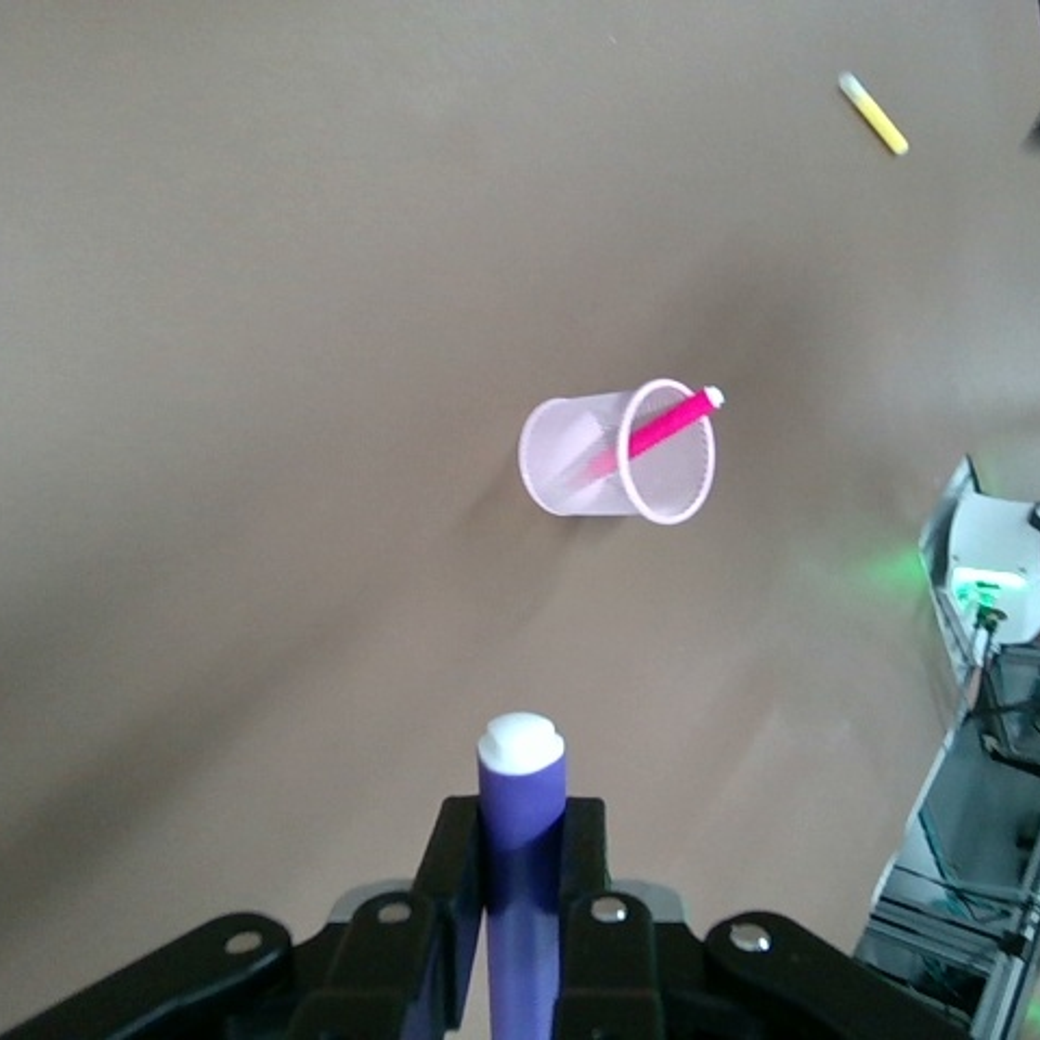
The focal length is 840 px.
width of the holder (inches)? Digits only.
3.2

Let me know the length of the holder. Answer in inches. Digits only.
5.2

Distance, the holder seen at column 579, row 460 to the purple pen seen at column 518, row 835 (inches)? Digits only.
16.0

